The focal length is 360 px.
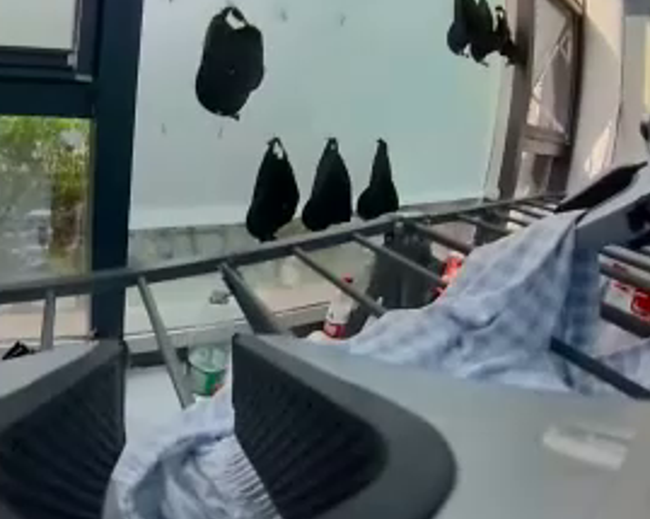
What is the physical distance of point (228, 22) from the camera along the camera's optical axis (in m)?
0.69

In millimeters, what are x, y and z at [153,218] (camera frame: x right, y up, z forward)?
(-384, 84, 770)

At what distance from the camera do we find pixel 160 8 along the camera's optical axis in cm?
58.5

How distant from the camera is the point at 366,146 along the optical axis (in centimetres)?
112.3

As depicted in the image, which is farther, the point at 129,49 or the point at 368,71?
the point at 368,71

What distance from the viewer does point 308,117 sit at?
0.94m

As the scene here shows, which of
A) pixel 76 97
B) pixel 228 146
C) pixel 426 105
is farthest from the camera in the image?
pixel 426 105

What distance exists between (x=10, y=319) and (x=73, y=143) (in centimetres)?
47.5

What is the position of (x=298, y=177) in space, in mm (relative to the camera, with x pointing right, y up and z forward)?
(-65, 220, 996)

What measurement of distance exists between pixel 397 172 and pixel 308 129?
42.5cm

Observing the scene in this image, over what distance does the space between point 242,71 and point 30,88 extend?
1.590 feet

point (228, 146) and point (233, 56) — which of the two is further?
point (228, 146)

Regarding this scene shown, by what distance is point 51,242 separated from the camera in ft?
2.15

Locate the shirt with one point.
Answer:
(218, 503)

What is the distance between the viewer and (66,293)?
0.34 meters

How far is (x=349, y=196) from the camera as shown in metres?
1.10

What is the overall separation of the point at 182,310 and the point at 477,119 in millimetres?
1358

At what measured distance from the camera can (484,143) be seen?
161.9 centimetres
